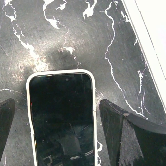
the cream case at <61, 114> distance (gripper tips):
3 centimeters
